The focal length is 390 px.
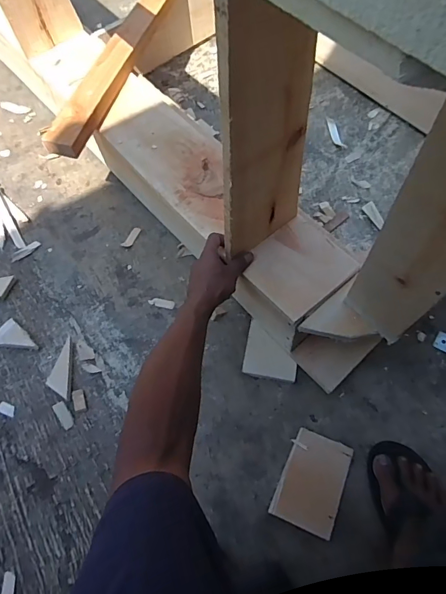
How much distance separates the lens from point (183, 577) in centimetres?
24.0

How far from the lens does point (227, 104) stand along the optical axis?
0.357 m

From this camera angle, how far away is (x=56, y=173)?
95.7 centimetres

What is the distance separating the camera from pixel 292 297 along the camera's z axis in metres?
0.613

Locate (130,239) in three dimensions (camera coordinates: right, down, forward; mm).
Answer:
(-208, -129, 879)

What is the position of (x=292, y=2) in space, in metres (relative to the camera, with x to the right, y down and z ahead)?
(0.042, -0.177, 0.233)

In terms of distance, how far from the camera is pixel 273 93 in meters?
0.386

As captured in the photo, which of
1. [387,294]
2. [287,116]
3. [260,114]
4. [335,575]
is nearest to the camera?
[260,114]

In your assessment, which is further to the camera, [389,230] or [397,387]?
[397,387]

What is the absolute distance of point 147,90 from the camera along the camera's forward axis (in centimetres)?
81.5

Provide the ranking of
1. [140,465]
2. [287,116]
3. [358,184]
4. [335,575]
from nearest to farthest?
[140,465] → [287,116] → [335,575] → [358,184]

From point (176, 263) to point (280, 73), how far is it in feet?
1.706

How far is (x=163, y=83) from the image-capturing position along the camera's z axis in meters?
1.087

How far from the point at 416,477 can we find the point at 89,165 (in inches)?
37.69

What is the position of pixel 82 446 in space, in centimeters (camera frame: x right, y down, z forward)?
(-25.0, 26.7, 69.3)

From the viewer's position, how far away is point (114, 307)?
81.2 cm

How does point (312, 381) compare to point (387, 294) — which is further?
point (312, 381)

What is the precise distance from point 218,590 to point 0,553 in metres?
0.561

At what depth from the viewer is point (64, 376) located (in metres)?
0.740

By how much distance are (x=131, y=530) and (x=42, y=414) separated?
532 mm

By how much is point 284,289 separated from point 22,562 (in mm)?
600

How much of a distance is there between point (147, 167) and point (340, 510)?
685mm

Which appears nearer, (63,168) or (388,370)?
(388,370)
